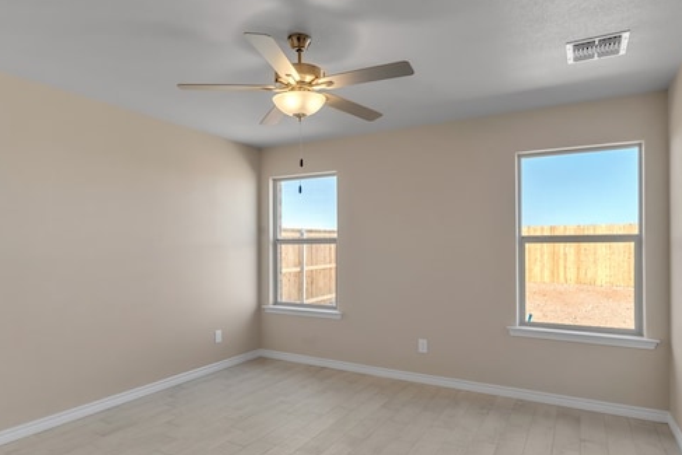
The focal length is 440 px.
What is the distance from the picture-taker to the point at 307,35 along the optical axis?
7.93 feet

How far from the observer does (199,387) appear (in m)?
4.00

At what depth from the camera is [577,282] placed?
3.66 metres

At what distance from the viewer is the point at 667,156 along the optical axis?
3.30m

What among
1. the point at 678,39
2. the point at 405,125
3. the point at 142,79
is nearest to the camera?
the point at 678,39

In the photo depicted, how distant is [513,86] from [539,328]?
2.00 m

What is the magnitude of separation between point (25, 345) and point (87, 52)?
6.62 feet

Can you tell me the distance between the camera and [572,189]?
372cm

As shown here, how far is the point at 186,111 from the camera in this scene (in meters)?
3.75

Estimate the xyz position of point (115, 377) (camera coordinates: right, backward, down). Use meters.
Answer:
(-1.88, -3.57, 1.25)

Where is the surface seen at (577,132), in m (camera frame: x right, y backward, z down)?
(1.91, -3.63, -0.77)

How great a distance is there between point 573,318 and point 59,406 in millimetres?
4092

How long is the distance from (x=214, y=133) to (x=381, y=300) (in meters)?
2.42

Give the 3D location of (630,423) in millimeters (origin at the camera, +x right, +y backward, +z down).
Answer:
(2134, -3223, 1448)

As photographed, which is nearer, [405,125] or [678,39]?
[678,39]

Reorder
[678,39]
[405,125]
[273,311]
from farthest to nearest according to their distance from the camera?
[273,311], [405,125], [678,39]

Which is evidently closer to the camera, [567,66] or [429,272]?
[567,66]

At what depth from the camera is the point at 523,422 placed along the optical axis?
3.24 meters

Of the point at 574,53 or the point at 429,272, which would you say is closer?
the point at 574,53

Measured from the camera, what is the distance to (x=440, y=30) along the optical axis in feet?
7.93

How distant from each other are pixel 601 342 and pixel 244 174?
3819mm

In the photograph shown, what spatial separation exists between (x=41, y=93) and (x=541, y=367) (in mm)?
4423

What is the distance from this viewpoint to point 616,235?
3530mm
